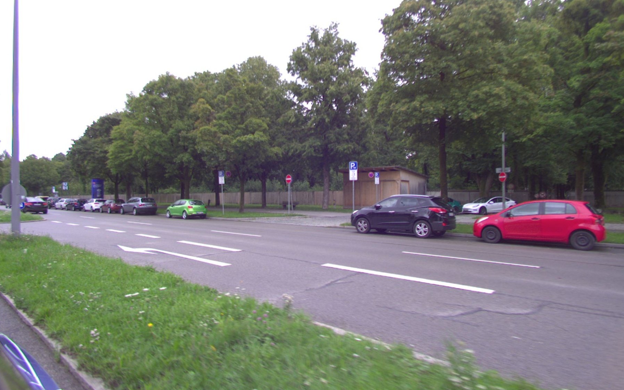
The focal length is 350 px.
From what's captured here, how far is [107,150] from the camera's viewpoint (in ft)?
116

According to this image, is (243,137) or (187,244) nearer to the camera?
(187,244)

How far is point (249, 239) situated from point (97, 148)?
35.7 meters

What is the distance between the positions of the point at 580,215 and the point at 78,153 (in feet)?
144

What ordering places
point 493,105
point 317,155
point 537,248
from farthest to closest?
point 317,155 > point 493,105 > point 537,248

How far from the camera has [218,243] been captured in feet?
35.7

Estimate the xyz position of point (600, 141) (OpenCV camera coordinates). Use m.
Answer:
(20.10, -3.63, 24.70)

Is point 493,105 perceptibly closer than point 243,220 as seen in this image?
Yes

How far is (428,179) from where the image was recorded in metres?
36.3

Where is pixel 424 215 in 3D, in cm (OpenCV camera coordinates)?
(432, 74, 1345)

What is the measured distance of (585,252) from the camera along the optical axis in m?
10.2

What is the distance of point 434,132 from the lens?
16762 millimetres

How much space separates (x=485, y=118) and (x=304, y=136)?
18.4m

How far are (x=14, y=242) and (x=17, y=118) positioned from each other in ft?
10.6

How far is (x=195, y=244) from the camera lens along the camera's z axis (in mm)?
10578

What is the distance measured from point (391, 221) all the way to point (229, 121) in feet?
55.8

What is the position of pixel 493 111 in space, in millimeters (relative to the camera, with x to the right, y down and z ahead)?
(6789, -3051, 13163)

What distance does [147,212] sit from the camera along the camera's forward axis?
30.1 metres

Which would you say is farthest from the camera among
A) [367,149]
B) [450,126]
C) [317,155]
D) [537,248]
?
[317,155]

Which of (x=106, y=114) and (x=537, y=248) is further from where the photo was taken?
(x=106, y=114)

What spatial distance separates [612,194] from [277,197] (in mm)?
36882

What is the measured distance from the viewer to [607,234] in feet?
33.8

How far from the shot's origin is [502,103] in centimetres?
1259
